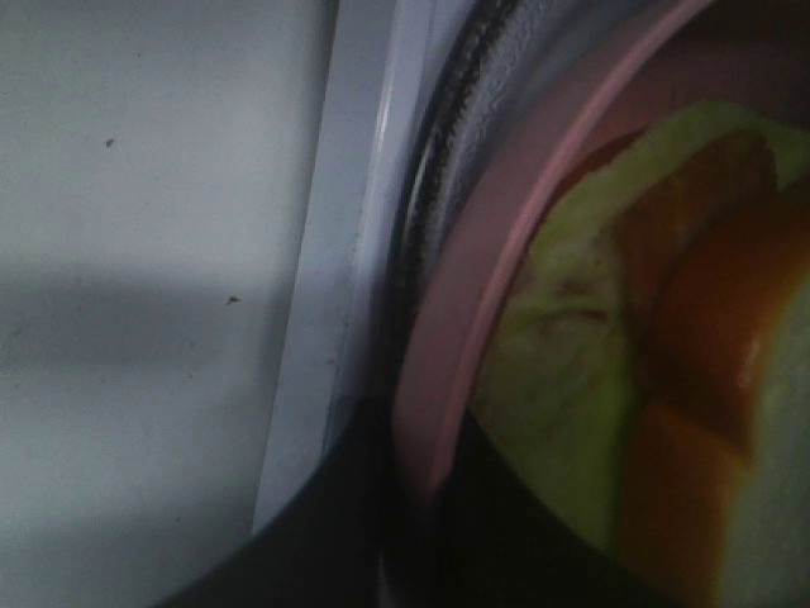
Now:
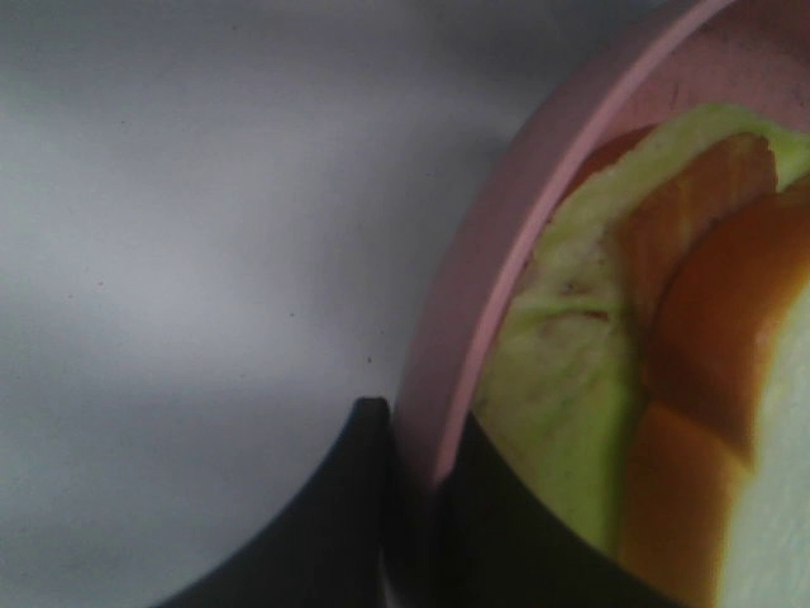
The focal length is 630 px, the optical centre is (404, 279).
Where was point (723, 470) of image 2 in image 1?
moved
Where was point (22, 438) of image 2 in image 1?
out of view
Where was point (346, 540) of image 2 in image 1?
on the gripper
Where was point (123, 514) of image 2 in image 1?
out of view
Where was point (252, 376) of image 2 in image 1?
out of view
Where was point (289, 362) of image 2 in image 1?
out of view
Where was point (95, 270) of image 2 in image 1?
out of view
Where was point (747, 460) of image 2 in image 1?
moved
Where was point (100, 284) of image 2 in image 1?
out of view
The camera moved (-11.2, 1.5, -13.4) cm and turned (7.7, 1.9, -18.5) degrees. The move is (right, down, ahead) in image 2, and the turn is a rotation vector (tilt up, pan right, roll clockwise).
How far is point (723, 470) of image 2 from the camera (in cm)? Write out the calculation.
Match in image 1: it moved, so can't triangulate
Estimated depth ≈ 12.0 cm
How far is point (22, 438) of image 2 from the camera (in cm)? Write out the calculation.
Match in image 1: out of view, so can't triangulate
Estimated depth ≈ 19.7 cm
